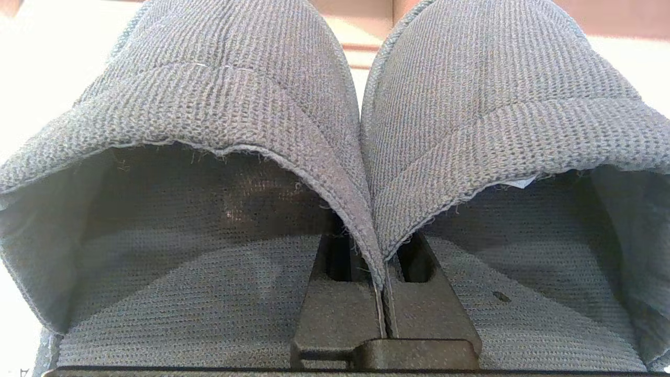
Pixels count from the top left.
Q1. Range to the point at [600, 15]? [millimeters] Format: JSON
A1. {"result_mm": 812}

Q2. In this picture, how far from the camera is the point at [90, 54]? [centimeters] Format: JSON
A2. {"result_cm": 74.5}

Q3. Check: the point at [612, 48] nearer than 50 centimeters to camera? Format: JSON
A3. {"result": false}

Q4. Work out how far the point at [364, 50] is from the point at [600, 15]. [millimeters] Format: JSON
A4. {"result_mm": 624}

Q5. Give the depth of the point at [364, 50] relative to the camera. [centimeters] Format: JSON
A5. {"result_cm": 68.2}

